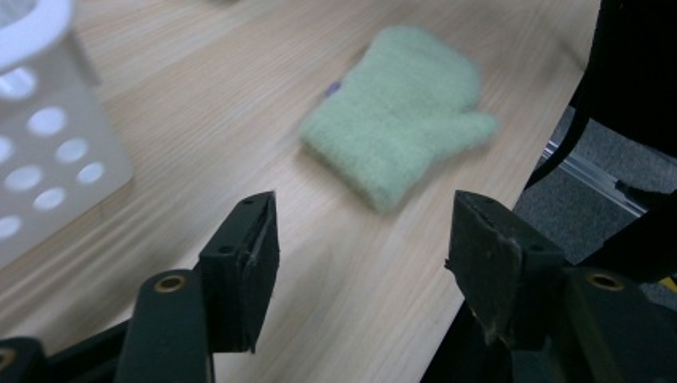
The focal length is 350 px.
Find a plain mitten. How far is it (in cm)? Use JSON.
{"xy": [398, 112], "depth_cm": 17.2}
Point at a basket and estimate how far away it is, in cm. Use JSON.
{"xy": [50, 134], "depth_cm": 10.4}
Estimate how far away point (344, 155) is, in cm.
15.7
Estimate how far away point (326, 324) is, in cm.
13.9
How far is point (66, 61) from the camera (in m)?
0.09
